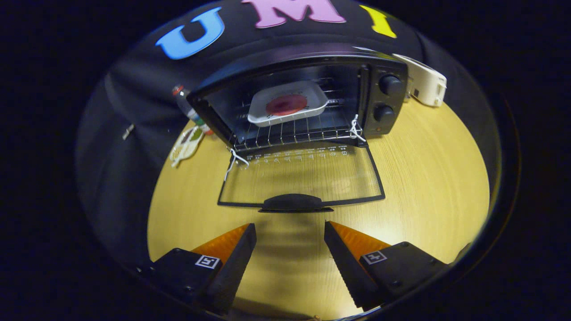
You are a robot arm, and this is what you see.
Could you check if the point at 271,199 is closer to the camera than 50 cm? Yes
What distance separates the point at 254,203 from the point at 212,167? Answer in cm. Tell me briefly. approx 14.4 cm
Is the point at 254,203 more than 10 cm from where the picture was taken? Yes
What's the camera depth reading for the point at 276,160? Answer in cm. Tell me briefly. Around 27.3 cm.
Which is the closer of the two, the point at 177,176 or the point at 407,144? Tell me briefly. The point at 407,144, by the look of it.
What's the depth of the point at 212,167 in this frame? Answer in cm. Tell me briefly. Approximately 29.1 cm.
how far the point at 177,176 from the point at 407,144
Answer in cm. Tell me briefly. About 58.2 cm.
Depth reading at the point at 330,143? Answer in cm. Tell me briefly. 27.3 cm or so.
